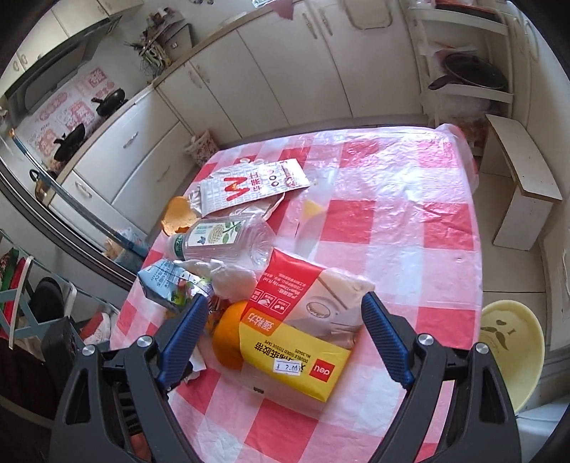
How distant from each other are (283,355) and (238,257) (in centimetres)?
9.6

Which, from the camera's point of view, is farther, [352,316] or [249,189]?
[249,189]

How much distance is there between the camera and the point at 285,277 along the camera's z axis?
17.1cm

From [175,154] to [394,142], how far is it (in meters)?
1.37

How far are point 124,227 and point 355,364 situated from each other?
1.24 metres

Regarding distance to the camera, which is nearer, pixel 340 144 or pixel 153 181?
pixel 340 144

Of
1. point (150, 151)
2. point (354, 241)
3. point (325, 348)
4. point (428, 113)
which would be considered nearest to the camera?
point (325, 348)

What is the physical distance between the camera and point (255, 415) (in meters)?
0.14

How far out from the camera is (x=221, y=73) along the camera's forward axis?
2.789 feet

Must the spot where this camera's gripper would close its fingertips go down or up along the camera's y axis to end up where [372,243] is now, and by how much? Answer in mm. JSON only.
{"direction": "up", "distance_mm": 33}

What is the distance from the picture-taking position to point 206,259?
20.6 centimetres

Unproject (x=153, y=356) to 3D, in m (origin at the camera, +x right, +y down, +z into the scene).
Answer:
(-0.051, 0.046, 0.065)

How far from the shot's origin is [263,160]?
1.091ft

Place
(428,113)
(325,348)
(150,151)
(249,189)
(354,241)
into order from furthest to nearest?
(150,151)
(428,113)
(249,189)
(354,241)
(325,348)

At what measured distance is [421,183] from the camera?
19.7 centimetres

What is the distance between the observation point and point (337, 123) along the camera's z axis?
37.21 inches

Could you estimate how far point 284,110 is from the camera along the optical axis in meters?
0.98

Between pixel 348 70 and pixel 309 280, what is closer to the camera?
pixel 309 280

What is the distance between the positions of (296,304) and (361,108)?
0.98 meters

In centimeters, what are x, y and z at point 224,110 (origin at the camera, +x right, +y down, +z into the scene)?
(-34.5, -73.7, 106.6)

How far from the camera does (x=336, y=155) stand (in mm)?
277

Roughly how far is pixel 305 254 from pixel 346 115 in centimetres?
93.9

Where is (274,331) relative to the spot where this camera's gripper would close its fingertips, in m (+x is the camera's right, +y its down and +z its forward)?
(-0.009, 0.031, 0.021)

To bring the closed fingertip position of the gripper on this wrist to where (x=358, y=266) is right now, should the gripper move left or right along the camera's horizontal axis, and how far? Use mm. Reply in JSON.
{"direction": "right", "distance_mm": 63}

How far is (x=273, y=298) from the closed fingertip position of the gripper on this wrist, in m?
0.04

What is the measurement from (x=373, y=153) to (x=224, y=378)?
1.001 ft

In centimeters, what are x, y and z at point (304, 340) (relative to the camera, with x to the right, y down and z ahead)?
(1.4, 7.1, 14.3)
